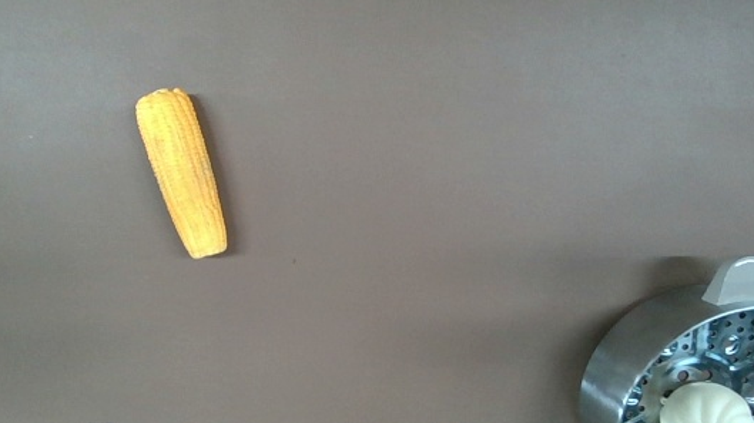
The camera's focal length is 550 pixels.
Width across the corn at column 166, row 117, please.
Roughly 49 mm.

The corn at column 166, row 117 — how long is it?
Roughly 151 mm.

